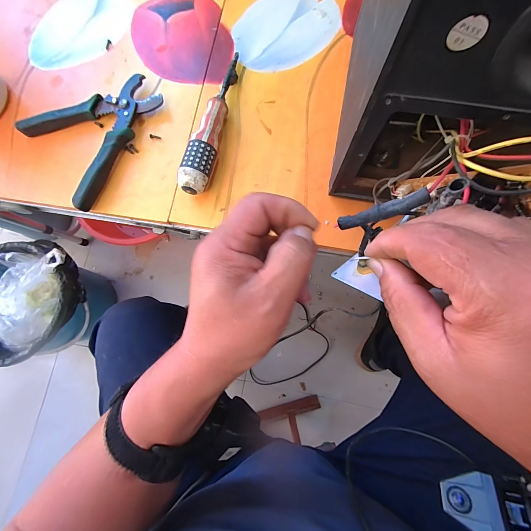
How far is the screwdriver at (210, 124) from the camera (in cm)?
28.9
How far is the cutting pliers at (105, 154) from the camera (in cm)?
30.8
